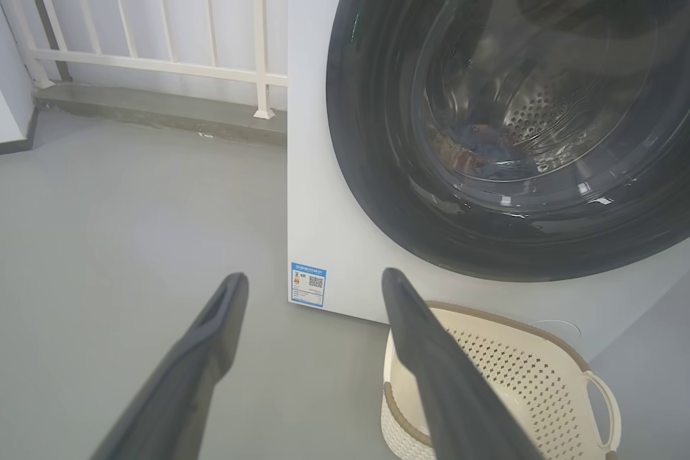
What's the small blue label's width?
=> Approximately 6.9 cm.
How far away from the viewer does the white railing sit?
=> Approximately 123.2 cm.
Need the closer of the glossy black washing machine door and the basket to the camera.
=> The glossy black washing machine door.
